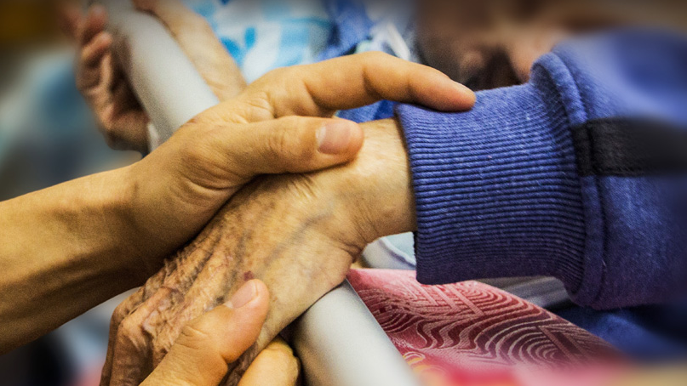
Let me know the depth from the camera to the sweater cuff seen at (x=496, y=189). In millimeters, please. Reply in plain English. 319 mm.
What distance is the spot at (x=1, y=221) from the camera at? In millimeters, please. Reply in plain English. Close to 407 mm.
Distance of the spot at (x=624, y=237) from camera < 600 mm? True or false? True
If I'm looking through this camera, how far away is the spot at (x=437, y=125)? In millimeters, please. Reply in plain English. Maybe 337 mm.
